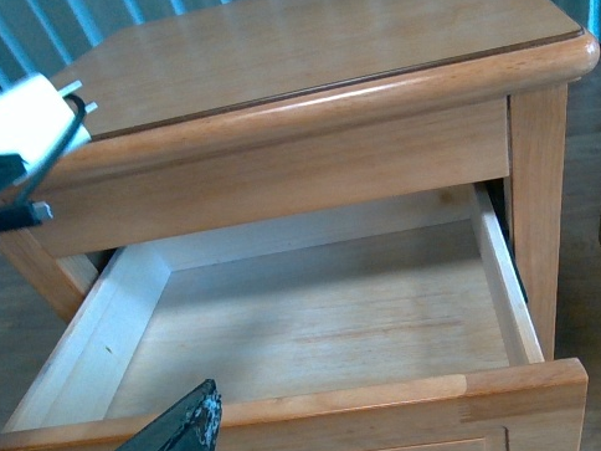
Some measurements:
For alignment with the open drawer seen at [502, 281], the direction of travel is right.
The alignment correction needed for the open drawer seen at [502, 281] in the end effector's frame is 78 millimeters right and 97 millimeters down.
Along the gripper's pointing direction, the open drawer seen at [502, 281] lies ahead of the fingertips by 211 millimeters.
